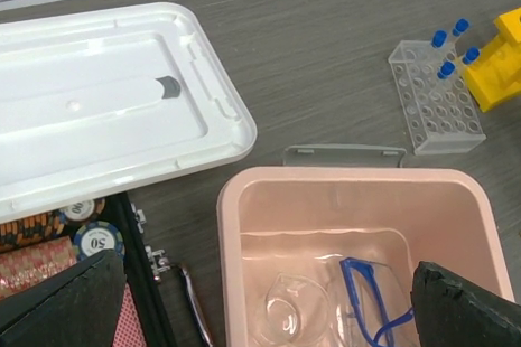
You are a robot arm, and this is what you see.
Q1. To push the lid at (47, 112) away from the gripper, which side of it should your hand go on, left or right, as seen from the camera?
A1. right

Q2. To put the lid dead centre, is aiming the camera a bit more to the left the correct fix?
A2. yes

